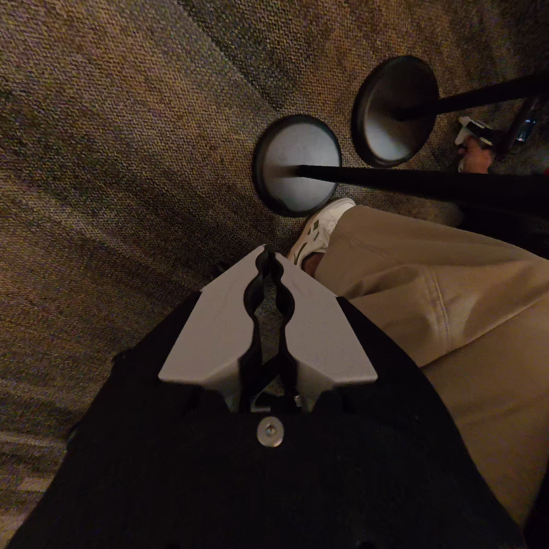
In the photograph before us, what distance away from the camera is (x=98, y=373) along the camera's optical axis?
70.8cm

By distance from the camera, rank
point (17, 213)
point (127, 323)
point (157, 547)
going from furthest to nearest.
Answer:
point (127, 323), point (17, 213), point (157, 547)

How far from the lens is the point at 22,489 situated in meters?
0.823

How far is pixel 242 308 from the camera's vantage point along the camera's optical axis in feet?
0.291

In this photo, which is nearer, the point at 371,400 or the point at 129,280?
the point at 371,400

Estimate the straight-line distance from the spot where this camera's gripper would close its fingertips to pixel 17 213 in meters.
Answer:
0.662

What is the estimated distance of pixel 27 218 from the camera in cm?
50.3

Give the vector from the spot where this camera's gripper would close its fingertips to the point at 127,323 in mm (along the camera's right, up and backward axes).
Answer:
(-426, -156, -514)

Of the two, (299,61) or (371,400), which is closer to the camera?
(371,400)

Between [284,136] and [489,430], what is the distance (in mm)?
599

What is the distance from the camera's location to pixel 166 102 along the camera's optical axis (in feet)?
1.594

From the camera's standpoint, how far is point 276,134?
1.787 ft

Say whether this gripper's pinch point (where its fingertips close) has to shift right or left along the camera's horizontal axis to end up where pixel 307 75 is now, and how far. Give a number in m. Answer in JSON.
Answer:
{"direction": "right", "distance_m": 0.076}

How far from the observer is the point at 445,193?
0.228 meters

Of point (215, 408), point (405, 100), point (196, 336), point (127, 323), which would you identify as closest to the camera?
point (215, 408)

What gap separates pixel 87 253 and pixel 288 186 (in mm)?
526

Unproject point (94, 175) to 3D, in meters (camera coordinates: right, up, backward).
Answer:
(-0.394, 0.216, -0.505)

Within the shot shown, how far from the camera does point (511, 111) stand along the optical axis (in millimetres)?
712

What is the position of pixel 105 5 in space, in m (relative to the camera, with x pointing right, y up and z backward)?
(-0.300, 0.477, -0.408)

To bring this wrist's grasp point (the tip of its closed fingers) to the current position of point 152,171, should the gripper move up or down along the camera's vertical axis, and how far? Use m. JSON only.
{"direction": "up", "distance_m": 0.223}

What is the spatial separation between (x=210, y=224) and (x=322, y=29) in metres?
0.498

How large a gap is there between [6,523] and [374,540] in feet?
5.271

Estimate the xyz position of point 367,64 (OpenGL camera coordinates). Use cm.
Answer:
(22.4, 50.5, -55.4)

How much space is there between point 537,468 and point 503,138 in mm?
727

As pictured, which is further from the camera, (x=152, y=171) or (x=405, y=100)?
(x=405, y=100)

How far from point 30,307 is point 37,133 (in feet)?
1.344

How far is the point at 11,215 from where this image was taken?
0.494 metres
